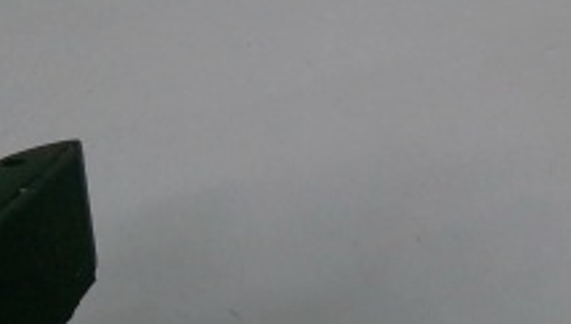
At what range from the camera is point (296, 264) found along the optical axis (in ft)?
0.523

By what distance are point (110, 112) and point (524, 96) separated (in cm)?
13.6

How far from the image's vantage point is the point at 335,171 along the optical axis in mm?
176

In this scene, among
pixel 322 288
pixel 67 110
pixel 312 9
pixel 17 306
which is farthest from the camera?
pixel 312 9

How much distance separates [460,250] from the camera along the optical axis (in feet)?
0.536

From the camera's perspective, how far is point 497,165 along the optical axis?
17.6cm

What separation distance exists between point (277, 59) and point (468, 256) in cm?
9.1

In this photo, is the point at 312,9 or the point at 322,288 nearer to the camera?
the point at 322,288

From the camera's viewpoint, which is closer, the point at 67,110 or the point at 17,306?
the point at 17,306

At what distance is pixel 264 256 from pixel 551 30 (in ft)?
0.447

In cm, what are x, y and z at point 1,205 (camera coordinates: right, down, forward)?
(-3.6, 0.6, 7.5)

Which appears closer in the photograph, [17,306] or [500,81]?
[17,306]

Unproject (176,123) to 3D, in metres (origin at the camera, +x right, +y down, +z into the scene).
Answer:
(-0.034, -0.012, 0.183)

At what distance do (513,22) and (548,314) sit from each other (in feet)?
0.359

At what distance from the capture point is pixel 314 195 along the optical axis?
171 mm

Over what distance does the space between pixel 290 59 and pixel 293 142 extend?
3.4 centimetres

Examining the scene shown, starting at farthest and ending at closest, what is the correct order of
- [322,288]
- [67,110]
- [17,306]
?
[67,110], [322,288], [17,306]

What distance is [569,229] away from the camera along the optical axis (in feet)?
0.550

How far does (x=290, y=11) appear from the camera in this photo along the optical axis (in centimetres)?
21.1

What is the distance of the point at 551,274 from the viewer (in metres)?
0.160

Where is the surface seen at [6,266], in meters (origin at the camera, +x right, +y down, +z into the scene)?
(-0.035, 0.013, 0.075)

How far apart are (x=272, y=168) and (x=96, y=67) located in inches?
2.74

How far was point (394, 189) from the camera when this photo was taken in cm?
17.2
